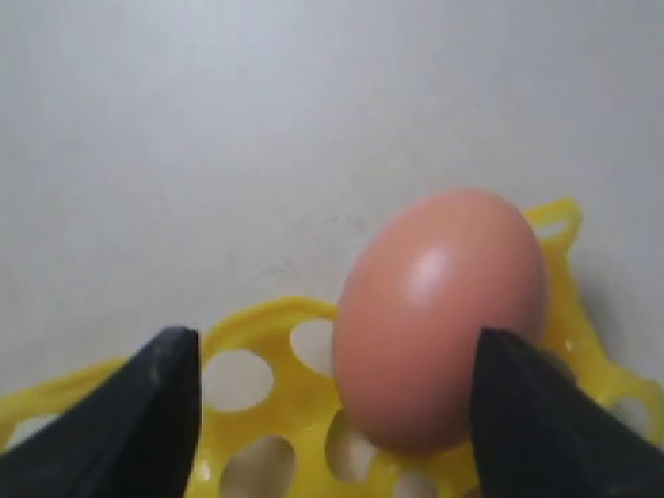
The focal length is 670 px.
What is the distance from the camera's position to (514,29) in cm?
20.2

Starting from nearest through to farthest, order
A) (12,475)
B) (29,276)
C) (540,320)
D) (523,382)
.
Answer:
(12,475), (523,382), (540,320), (29,276)

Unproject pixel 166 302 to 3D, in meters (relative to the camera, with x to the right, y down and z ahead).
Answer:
(-0.051, 0.016, 0.210)

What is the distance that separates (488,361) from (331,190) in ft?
0.34

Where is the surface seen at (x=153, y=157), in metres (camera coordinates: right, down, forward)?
(-0.057, -0.030, 0.215)

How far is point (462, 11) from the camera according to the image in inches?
8.06

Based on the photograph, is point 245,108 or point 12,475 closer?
point 12,475

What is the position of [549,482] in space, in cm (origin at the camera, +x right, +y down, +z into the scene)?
(2.7, 2.9, 8.7)

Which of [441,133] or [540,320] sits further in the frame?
[441,133]

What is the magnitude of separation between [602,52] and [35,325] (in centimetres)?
19.4

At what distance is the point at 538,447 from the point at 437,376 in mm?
37

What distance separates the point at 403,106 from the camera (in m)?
0.20

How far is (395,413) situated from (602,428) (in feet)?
0.17

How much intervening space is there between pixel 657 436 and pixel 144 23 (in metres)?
0.20

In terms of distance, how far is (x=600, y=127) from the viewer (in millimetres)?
195

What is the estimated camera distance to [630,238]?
0.19 meters

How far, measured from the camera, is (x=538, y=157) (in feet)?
0.65

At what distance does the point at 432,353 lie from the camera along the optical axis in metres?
0.13

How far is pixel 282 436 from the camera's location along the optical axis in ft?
0.58

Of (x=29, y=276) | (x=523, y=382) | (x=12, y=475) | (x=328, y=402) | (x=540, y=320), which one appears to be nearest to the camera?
(x=12, y=475)

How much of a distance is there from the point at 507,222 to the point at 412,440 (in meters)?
0.05

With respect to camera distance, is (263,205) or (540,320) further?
(263,205)

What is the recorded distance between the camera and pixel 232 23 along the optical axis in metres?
0.22
